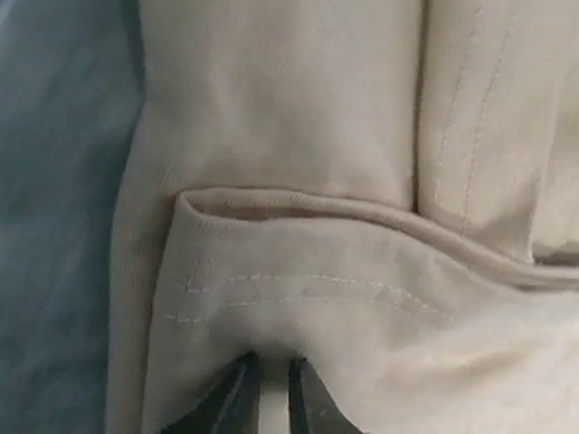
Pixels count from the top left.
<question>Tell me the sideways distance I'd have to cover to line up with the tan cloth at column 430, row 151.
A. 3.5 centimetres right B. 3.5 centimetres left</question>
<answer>A</answer>
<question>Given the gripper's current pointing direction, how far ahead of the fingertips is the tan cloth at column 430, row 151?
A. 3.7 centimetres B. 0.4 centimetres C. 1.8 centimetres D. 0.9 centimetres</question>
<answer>A</answer>
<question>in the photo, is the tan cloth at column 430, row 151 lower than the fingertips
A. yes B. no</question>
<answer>B</answer>
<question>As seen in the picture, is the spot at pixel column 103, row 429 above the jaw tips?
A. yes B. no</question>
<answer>B</answer>
